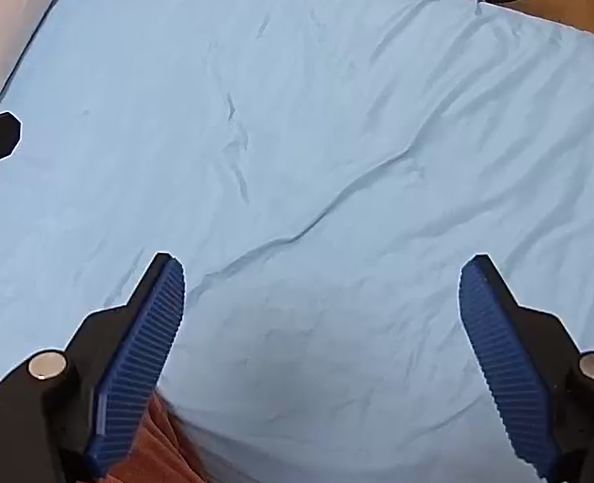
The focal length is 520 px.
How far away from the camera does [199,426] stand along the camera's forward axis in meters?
0.62

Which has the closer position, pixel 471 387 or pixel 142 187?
pixel 471 387

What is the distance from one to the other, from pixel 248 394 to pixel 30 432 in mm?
568

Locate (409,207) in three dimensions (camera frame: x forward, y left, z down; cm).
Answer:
(64.2, -14.0, -4.1)

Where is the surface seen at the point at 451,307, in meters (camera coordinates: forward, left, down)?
(0.599, -0.181, 0.083)

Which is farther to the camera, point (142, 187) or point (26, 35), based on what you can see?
point (26, 35)

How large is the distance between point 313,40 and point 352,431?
557mm

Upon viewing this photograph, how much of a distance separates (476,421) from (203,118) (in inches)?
22.04

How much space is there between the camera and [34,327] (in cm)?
71.3

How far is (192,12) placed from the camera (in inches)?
32.35

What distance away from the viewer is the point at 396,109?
68.2 centimetres

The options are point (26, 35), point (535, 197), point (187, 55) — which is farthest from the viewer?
point (26, 35)

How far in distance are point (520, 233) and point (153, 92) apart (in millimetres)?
587

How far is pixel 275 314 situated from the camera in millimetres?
645

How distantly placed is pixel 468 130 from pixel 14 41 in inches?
33.08

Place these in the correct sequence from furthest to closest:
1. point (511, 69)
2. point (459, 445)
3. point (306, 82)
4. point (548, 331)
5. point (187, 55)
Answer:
point (187, 55) > point (306, 82) > point (511, 69) > point (459, 445) > point (548, 331)

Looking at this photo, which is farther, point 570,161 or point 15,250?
point 15,250

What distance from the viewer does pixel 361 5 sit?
747 millimetres

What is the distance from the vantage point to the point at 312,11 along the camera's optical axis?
76.6 centimetres

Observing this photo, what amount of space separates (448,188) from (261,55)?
35.4cm

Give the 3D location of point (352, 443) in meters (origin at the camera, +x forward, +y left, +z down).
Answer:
(0.582, -0.062, 0.243)

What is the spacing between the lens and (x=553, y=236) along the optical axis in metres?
0.59

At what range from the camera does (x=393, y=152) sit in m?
0.67
